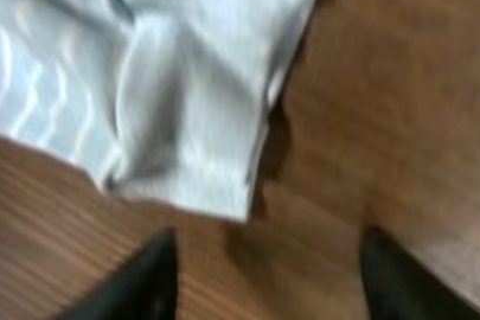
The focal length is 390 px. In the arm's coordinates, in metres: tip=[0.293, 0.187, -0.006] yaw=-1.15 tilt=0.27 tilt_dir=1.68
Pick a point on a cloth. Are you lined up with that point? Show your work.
Cloth: at (108, 13)
Going straight down, the gripper lands at: (286, 228)
Gap right in the image ~ -0.047 m
Gap up in the image ~ 0.054 m
Image right, in the arm's axes = (cos(yaw), sin(yaw)) = (cos(-1.15), sin(-1.15)) = (0.408, -0.913)
Image up, in the arm's axes = (-sin(yaw), cos(yaw)) = (0.913, 0.408)
Move = gap right * image right + gap up * image up = -0.047 * (0.408, -0.913) + 0.054 * (0.913, 0.408) = (0.030, 0.065) m
New position = tip + move = (0.293, 0.187) + (0.030, 0.065) = (0.323, 0.252) m
Length of the move = sqrt(0.030**2 + 0.065**2) = 0.072 m
Lined up (within 0.02 m)? 0.072 >= 0.02, so no
